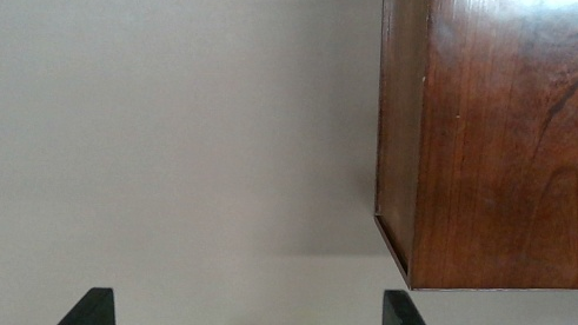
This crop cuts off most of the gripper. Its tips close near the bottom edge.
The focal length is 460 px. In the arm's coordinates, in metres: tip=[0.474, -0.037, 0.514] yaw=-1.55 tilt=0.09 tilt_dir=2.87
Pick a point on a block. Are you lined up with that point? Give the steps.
Block: at (512, 180)
Spot straight below the gripper: (279, 121)
Error right in the picture ≈ 0.246 m
Error up in the picture ≈ -0.037 m
Picture right, in the arm's axes = (cos(yaw), sin(yaw)) = (cos(-1.55), sin(-1.55)) = (0.021, -1.000)
Picture up, in the arm's axes = (-sin(yaw), cos(yaw)) = (1.000, 0.021)
Move = error right × picture right + error up × picture up = 0.246 × (0.021, -1.000) + (-0.037) × (1.000, 0.021) = (-0.032, -0.247) m
New position = tip + move = (0.474, -0.037) + (-0.032, -0.247) = (0.442, -0.284) m
Length of the move = √((-0.032)² + (-0.247)²) = 0.249 m
Lined up (within 0.02 m)? 0.249 ≥ 0.02, so no
